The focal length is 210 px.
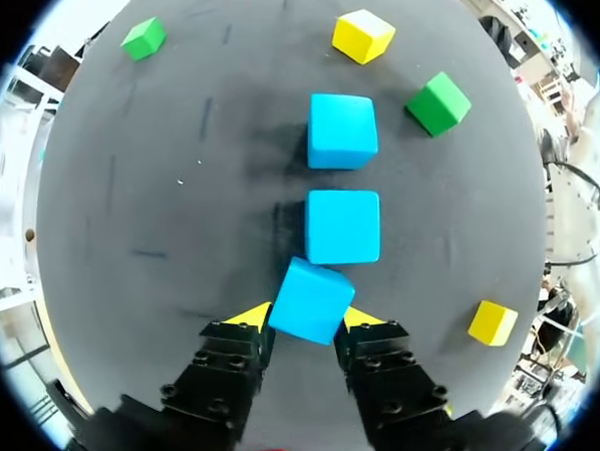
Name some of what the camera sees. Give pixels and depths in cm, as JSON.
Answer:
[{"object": "end blue cube", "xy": [311, 299], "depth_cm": 8.6}]

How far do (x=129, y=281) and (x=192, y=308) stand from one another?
55mm

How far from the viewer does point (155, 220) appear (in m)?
0.111

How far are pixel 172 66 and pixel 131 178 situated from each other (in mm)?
97

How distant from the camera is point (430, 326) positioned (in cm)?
11.6

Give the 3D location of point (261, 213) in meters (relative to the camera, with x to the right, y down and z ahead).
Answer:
(-0.021, -0.007, 0.113)

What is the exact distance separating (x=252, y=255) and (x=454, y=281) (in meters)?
0.137

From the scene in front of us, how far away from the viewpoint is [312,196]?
0.084m

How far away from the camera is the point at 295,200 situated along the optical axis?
0.114 meters

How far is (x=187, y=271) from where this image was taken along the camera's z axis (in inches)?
4.39

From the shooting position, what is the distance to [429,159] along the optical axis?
0.117m

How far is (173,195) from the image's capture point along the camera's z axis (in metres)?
0.111

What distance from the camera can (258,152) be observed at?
113mm

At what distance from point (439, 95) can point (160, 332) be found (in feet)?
0.778

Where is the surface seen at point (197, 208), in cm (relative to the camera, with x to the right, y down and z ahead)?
(-6.0, -1.0, 11.2)
